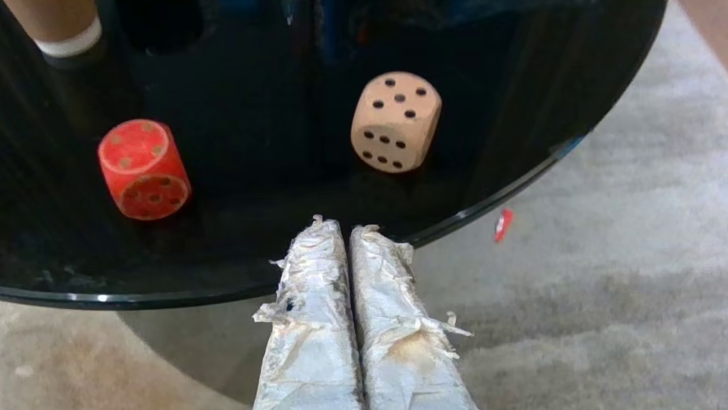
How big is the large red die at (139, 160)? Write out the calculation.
True size ~ 6.7 cm
Edges: (126, 121), (160, 218)
Size in the image = sqrt((160 - 126)**2 + (218 - 121)**2) = 103 px
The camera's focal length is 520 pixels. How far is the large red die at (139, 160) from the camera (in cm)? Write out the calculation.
Distance from the camera = focal length * true size / size in the image = 520 * 6.7 / 103 = 33.8 cm
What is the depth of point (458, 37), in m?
0.442
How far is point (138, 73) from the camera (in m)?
0.442
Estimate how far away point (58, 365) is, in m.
0.781
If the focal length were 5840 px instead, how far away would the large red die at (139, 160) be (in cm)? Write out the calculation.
Distance from the camera = focal length * true size / size in the image = 5840 * 6.7 / 103 = 379.9 cm
